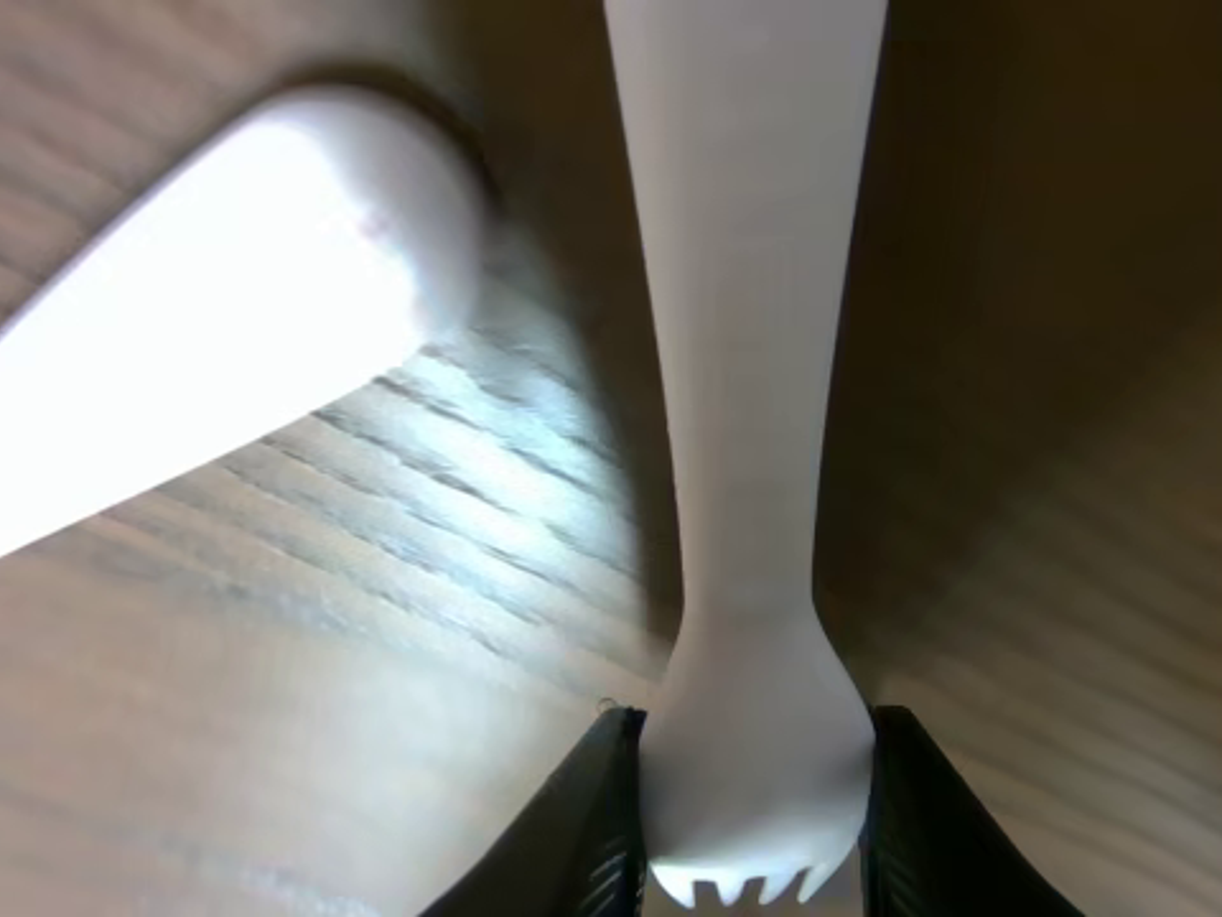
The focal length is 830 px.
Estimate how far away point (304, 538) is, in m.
0.095
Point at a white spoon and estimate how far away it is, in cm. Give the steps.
Pixel: (283, 268)
Edges: (110, 229), (227, 450)
Size in the image = √((227 - 110)² + (450 - 229)²) = 250 px
True size ≈ 2.3 cm
Distance = focal length · true size / size in the image = 830 · 2.3 / 250 = 7.6 cm
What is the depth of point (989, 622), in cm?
10.5
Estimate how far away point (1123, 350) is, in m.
0.082
